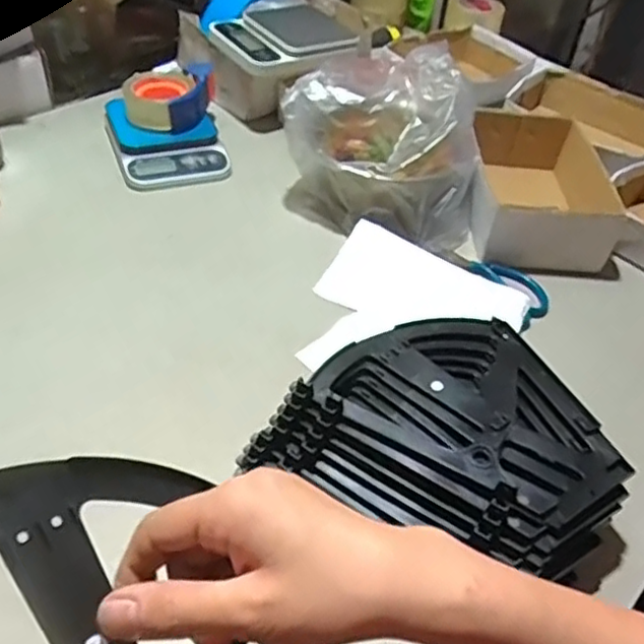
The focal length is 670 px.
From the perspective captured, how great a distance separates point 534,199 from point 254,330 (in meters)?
0.586

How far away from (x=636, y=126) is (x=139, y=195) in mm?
881

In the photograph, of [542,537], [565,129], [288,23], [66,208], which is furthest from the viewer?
[288,23]

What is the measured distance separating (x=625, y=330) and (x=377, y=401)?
423mm

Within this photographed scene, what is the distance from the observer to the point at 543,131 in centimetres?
102.2

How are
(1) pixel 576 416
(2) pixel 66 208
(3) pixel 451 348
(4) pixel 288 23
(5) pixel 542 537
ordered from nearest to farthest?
(5) pixel 542 537 → (1) pixel 576 416 → (3) pixel 451 348 → (2) pixel 66 208 → (4) pixel 288 23

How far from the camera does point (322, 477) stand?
0.577 meters

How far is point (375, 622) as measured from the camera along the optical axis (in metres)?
0.269

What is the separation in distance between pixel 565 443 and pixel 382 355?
182 mm

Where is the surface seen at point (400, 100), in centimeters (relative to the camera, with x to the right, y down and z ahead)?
(10.3, -29.0, 87.2)

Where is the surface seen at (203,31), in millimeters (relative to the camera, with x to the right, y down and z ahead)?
(-192, -470, 1082)

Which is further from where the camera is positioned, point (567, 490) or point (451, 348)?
point (451, 348)

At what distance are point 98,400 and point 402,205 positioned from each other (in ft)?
1.413

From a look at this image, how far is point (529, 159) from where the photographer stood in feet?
3.437

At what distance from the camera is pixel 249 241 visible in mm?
871

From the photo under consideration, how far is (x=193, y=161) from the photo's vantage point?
3.131 ft

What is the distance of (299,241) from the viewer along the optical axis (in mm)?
865

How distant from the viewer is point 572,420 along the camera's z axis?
23.12 inches

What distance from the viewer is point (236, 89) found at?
107.3 cm

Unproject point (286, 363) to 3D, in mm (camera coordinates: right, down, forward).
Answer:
(-38, 44, 715)

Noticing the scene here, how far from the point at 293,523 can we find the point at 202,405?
0.390 m

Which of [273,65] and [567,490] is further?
[273,65]

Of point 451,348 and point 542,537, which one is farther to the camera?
point 451,348
